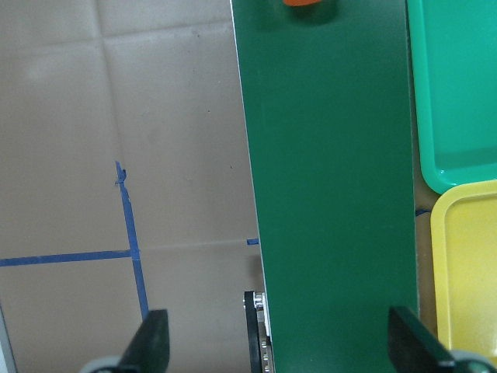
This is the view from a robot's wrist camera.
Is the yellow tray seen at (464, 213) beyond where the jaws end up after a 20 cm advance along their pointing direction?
Yes

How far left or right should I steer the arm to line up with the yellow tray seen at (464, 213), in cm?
22.7 cm to the right

